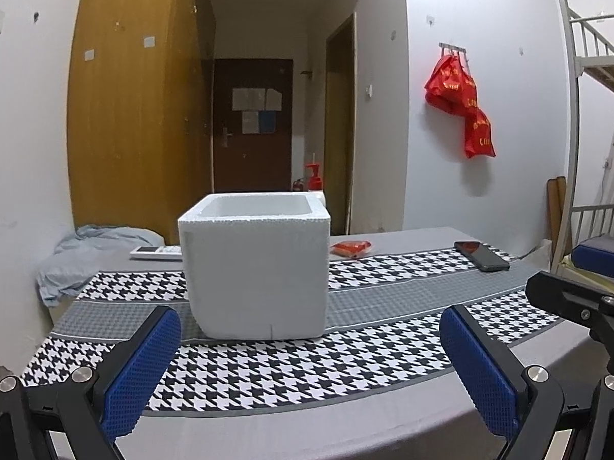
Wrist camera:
Suppose the small red packet at pixel (347, 248) gets packed so it sits right over the dark phone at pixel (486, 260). In the photo, does the small red packet at pixel (347, 248) move left or right?
Answer: Right.
Within the frame, could more equal-width items be lined up side by side to the left of the dark phone than to its right?
Answer: Yes.
